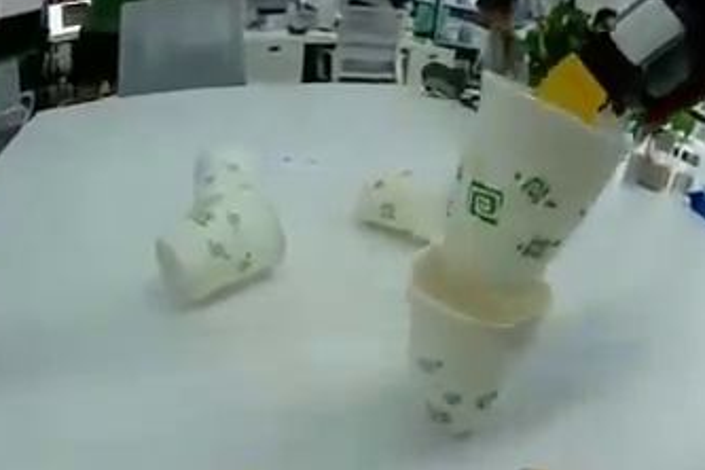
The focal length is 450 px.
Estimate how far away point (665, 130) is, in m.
0.728
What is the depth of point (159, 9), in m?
1.160
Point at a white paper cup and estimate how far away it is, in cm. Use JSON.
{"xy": [394, 204], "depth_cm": 44.1}
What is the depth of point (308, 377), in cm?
28.2
